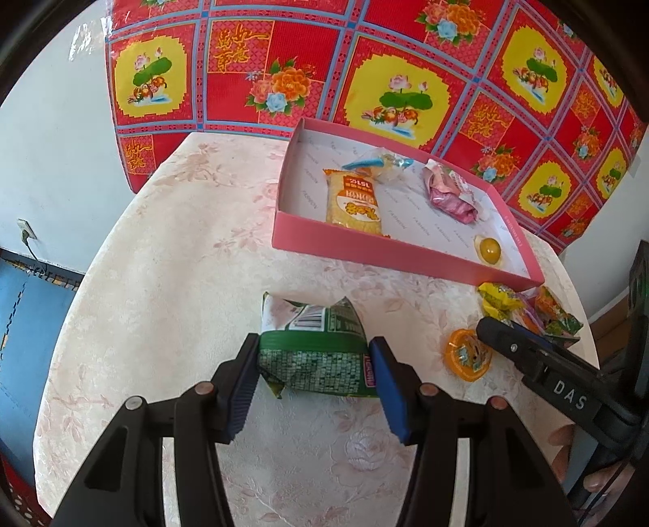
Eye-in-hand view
[request] Note to self: check how much farther the spot at pixel [148, 174] is from the camera than the spot at pixel [159, 115].
[reply] Around 0.070 m deeper.
[request] Note to self: check how much farther the spot at pixel [335, 280] is from the camera than the spot at pixel [280, 407].
[reply] Around 0.051 m deeper.
[request] Note to self: check how much farther the spot at pixel [234, 92] is from the camera than the spot at pixel [137, 200].
[reply] Around 0.048 m deeper.
[request] What's the length of the vector from the spot at pixel [234, 92] to the spot at pixel [280, 407]?
[reply] That's roughly 0.295 m.
[request] depth of the spot at pixel [395, 182]
[reply] Close to 0.251 m.
